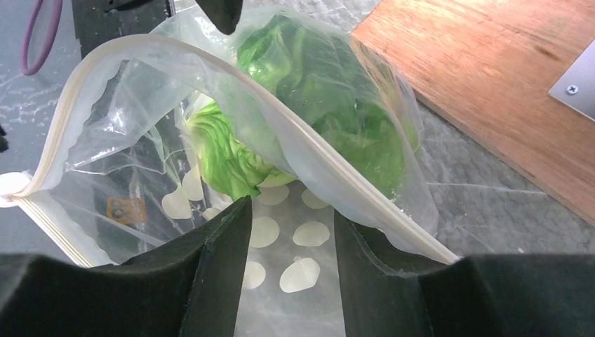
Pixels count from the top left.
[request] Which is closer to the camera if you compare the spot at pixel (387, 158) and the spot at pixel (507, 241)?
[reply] the spot at pixel (387, 158)
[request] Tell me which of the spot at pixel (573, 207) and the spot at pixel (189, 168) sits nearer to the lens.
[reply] the spot at pixel (573, 207)
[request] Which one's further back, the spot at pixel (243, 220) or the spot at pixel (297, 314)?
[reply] the spot at pixel (297, 314)
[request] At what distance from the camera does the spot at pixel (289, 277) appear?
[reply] 27.1 centimetres
